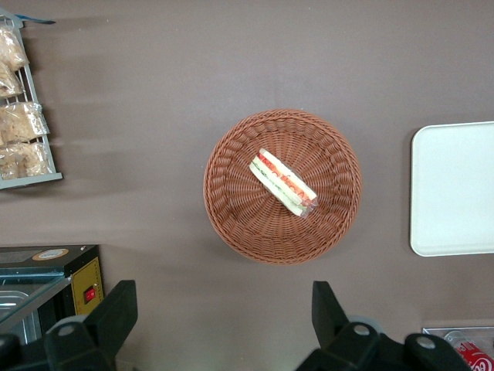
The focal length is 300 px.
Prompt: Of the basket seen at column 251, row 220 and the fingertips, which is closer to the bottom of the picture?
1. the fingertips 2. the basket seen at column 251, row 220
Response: 1

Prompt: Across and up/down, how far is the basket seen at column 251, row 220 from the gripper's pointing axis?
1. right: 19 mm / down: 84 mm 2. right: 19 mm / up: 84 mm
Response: 1

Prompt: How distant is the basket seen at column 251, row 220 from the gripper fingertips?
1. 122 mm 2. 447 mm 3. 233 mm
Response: 2

